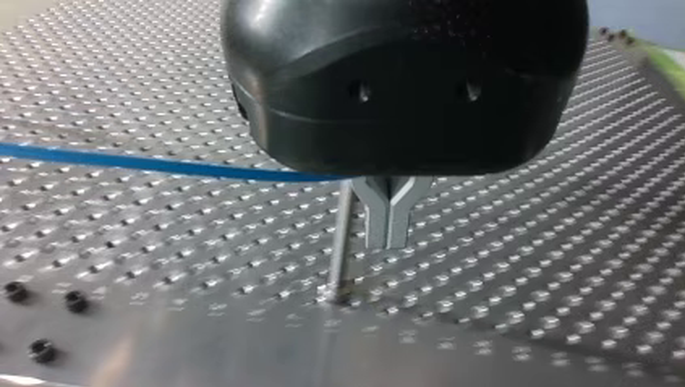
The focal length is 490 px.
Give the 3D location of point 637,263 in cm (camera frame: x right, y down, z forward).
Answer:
(19.8, 4.7, 32.9)

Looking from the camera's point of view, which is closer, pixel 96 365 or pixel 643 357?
pixel 96 365

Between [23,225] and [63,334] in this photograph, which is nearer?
[63,334]

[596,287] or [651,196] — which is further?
[651,196]

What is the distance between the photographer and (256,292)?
0.878 ft

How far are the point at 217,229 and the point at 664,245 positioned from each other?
310 mm

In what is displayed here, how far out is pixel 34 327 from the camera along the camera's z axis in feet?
0.763

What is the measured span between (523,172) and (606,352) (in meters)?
0.178

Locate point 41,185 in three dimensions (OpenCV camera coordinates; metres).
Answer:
(-0.192, -0.005, 0.317)

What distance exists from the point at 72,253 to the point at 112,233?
2.4 centimetres

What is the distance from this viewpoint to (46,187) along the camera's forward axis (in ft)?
1.045

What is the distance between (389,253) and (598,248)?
0.491ft

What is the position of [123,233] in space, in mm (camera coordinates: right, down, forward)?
(-128, 24, 291)

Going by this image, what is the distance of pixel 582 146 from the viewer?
1.508ft

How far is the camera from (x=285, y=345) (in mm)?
242

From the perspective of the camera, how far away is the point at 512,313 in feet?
0.912

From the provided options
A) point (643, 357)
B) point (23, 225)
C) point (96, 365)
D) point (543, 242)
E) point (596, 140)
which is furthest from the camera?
point (596, 140)

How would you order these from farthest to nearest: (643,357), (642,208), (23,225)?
1. (642,208)
2. (23,225)
3. (643,357)

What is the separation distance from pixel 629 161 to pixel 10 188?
489 millimetres

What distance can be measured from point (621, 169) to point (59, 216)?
43.7 cm

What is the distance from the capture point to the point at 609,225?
360 mm

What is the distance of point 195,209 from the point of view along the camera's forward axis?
0.317m

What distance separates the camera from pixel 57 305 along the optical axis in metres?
0.245
